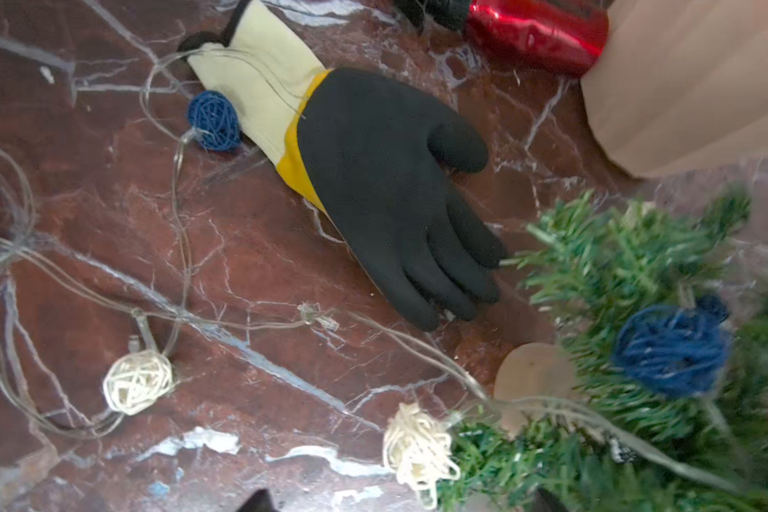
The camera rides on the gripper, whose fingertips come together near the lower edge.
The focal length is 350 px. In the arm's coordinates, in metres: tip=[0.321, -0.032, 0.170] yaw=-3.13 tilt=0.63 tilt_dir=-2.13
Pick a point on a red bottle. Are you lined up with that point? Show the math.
Red bottle: at (550, 32)
Going straight down, the gripper lands at: (316, 399)
Gap right in the picture: about 0.168 m
Gap up in the picture: about 0.257 m
Picture right, in the arm's axes = (cos(yaw), sin(yaw)) = (cos(-3.13), sin(-3.13)) = (-1.000, -0.012)
Picture up, in the arm's axes = (-sin(yaw), cos(yaw)) = (0.012, -1.000)
Move = gap right * picture right + gap up * picture up = 0.168 * (-1.000, -0.012) + 0.257 * (0.012, -1.000) = (-0.165, -0.259) m
New position = tip + move = (0.321, -0.032) + (-0.165, -0.259) = (0.156, -0.291) m
Length of the move = sqrt((-0.165)^2 + (-0.259)^2) = 0.307 m
Lined up (within 0.02 m)? 0.307 >= 0.02, so no
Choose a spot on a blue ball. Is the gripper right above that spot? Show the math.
Blue ball: at (212, 117)
Going straight down, the gripper lands at: (316, 399)
Gap right in the picture: about -0.062 m
Gap up in the picture: about 0.159 m
Picture right, in the arm's axes = (cos(yaw), sin(yaw)) = (cos(-3.13), sin(-3.13)) = (-1.000, -0.012)
Picture up, in the arm's axes = (-sin(yaw), cos(yaw)) = (0.012, -1.000)
Move = gap right * picture right + gap up * picture up = -0.062 * (-1.000, -0.012) + 0.159 * (0.012, -1.000) = (0.064, -0.158) m
New position = tip + move = (0.321, -0.032) + (0.064, -0.158) = (0.385, -0.190) m
Length of the move = sqrt(0.064^2 + (-0.158)^2) = 0.170 m
Lined up (within 0.02 m)? 0.170 >= 0.02, so no
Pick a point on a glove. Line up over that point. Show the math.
Glove: at (355, 136)
Going straight down, the gripper lands at: (316, 399)
Gap right in the picture: about 0.019 m
Gap up in the picture: about 0.160 m
Picture right, in the arm's axes = (cos(yaw), sin(yaw)) = (cos(-3.13), sin(-3.13)) = (-1.000, -0.012)
Picture up, in the arm's axes = (-sin(yaw), cos(yaw)) = (0.012, -1.000)
Move = gap right * picture right + gap up * picture up = 0.019 * (-1.000, -0.012) + 0.160 * (0.012, -1.000) = (-0.017, -0.160) m
New position = tip + move = (0.321, -0.032) + (-0.017, -0.160) = (0.304, -0.192) m
Length of the move = sqrt((-0.017)^2 + (-0.160)^2) = 0.161 m
Lined up to begin with (within 0.02 m)? 0.161 >= 0.02, so no
